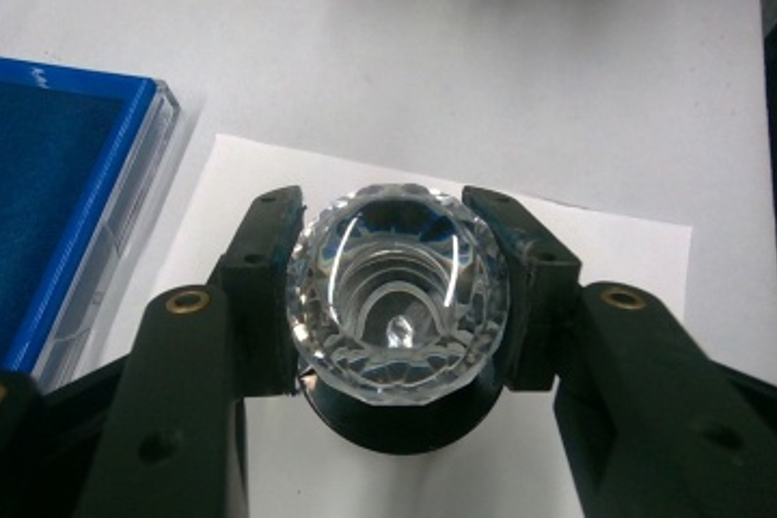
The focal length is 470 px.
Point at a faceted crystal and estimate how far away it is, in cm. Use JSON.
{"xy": [398, 294], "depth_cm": 9.6}
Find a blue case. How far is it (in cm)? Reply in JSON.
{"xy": [33, 137], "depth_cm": 14.5}
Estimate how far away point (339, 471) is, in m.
0.119
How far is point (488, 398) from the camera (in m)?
0.097
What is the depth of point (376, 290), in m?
0.097
